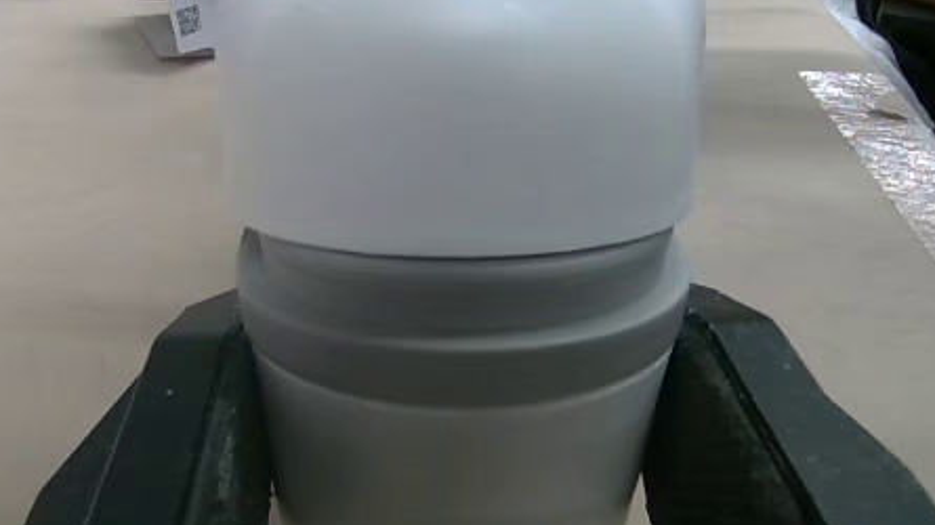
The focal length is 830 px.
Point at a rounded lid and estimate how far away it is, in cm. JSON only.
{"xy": [461, 40], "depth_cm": 6.1}
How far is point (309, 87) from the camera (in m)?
0.063
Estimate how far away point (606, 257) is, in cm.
6.6
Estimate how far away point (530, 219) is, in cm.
6.3
